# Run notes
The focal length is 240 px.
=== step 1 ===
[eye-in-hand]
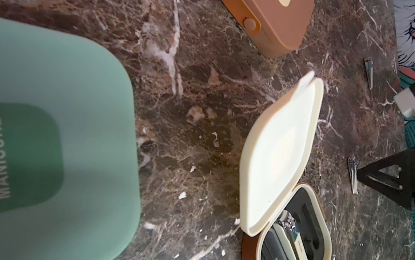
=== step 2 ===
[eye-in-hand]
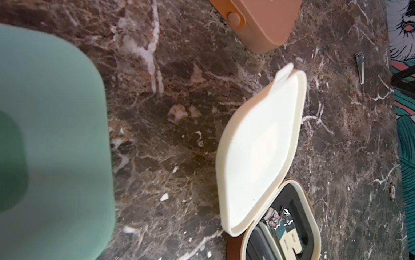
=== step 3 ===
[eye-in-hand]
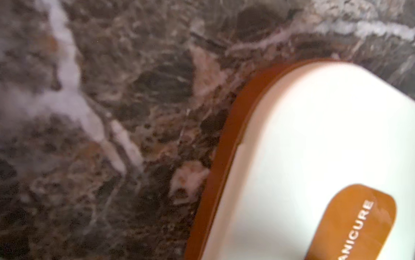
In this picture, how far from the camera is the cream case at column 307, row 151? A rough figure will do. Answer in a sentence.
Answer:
The range from the camera to the cream case at column 307, row 151 is 7 centimetres.
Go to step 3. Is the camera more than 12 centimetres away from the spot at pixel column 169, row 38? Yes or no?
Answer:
No.
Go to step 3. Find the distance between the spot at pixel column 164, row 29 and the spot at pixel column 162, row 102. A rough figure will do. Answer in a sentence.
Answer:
A straight line from the spot at pixel column 164, row 29 to the spot at pixel column 162, row 102 would be 2 centimetres long.
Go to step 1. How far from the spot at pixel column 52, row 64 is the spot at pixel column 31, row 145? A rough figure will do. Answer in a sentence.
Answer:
The direct distance between the spot at pixel column 31, row 145 and the spot at pixel column 52, row 64 works out to 4 centimetres.
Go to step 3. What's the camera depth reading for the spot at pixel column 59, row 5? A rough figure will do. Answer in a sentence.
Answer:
The spot at pixel column 59, row 5 sits 7 centimetres from the camera.
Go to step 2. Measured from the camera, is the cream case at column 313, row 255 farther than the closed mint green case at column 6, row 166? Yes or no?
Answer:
Yes.
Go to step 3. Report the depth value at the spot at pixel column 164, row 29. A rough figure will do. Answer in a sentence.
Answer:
The estimated depth of the spot at pixel column 164, row 29 from the camera is 8 centimetres.
